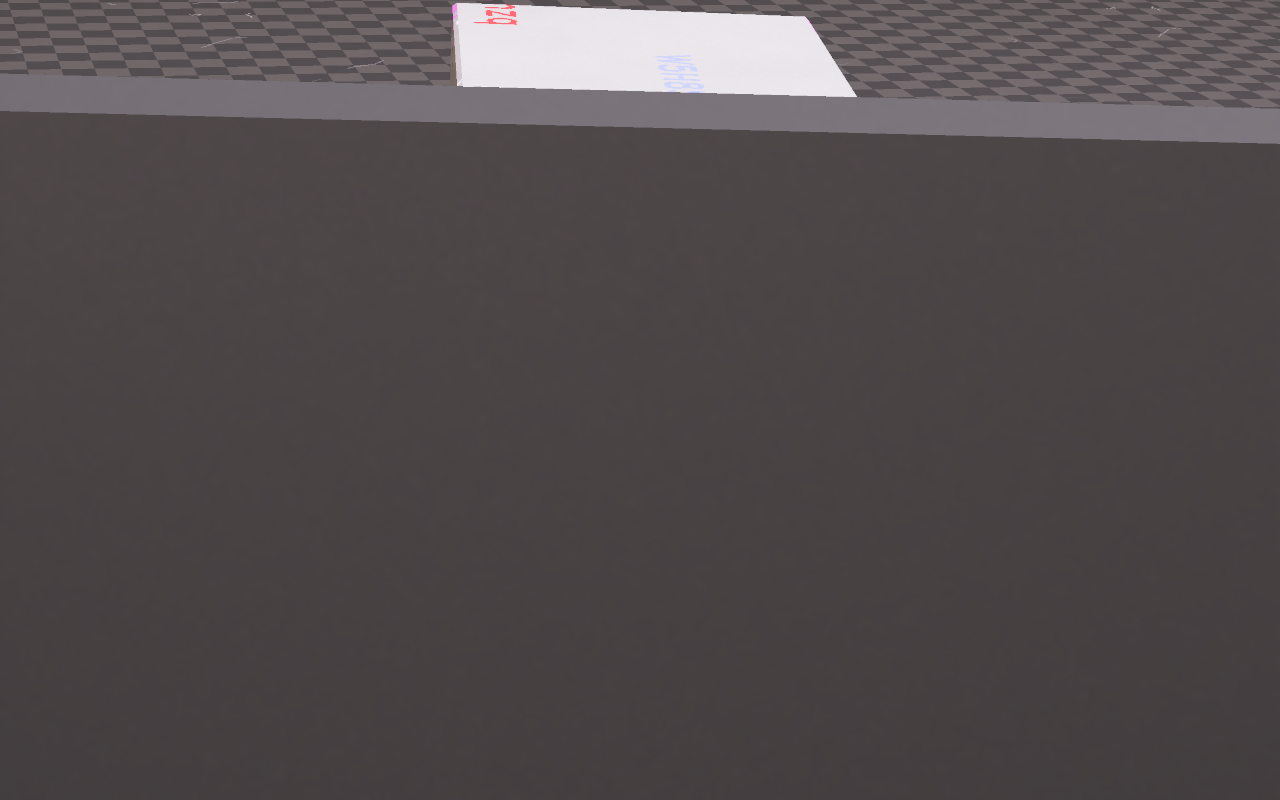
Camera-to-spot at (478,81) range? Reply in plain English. It's about 406 millimetres away.
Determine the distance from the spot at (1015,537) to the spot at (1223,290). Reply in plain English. Roughly 26 millimetres.
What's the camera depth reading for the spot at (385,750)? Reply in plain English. I'd say 208 millimetres.
